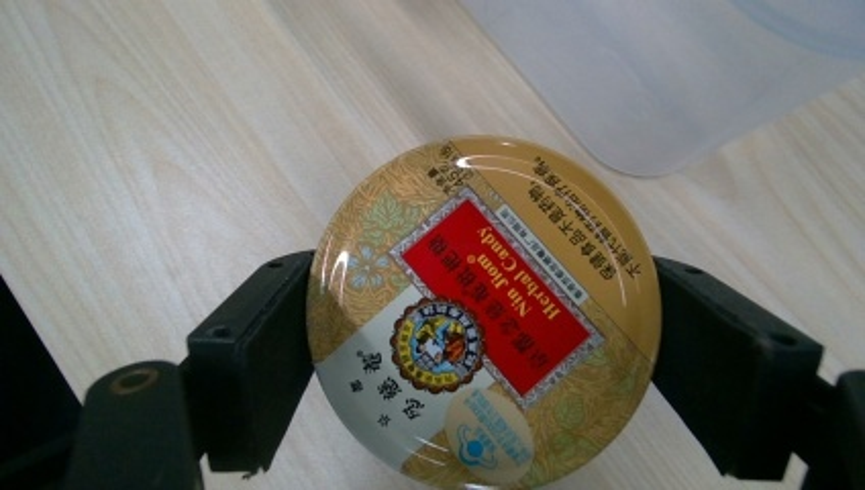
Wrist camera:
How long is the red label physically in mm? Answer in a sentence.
The true length of the red label, not its pixel size, is 34 mm.
